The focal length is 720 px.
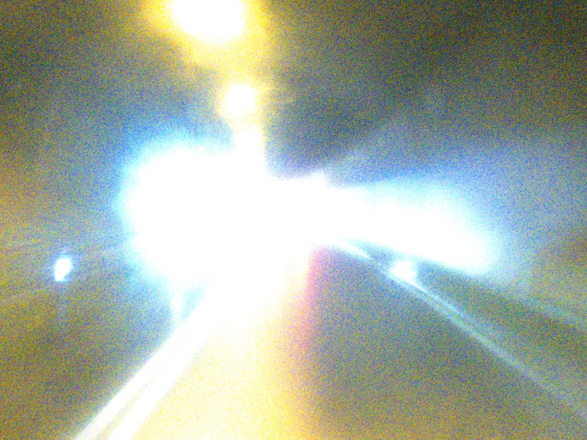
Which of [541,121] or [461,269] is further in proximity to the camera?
[461,269]

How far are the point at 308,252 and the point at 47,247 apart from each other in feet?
44.4

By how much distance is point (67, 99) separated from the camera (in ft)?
64.3

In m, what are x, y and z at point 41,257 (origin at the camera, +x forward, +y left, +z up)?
(18.12, 6.21, -0.89)

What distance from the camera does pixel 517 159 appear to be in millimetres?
12690

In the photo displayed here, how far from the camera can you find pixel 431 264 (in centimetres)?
1799

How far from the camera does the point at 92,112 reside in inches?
878

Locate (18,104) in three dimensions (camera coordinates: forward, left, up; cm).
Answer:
(1657, 620, 249)

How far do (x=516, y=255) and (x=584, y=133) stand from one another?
316 centimetres

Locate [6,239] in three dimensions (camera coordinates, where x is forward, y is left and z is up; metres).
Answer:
(16.77, 6.52, -0.41)

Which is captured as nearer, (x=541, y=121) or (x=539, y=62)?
(x=539, y=62)

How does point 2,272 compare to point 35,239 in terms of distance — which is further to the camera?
point 35,239

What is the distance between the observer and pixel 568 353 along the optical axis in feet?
23.1

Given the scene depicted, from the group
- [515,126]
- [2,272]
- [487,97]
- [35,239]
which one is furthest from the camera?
[35,239]

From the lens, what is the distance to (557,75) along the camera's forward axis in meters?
10.2

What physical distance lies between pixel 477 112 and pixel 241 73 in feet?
21.9

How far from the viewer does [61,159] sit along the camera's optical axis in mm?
19933

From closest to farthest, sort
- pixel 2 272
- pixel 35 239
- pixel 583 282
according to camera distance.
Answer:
pixel 583 282 < pixel 2 272 < pixel 35 239

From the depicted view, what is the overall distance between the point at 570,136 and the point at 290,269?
2145 centimetres

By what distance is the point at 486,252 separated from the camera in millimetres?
14227

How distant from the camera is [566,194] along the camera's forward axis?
33.9 ft

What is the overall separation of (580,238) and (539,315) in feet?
3.83

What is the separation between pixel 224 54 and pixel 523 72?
319 inches
